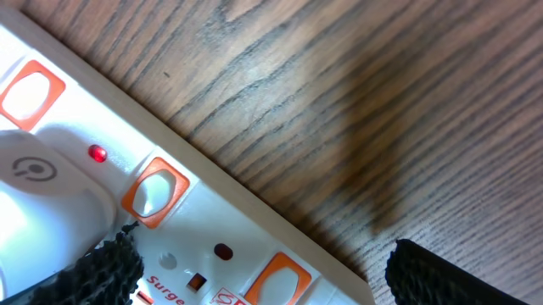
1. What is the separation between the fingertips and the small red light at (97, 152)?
~6.7 centimetres
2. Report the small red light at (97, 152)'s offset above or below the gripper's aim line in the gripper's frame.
up by 3.3 centimetres
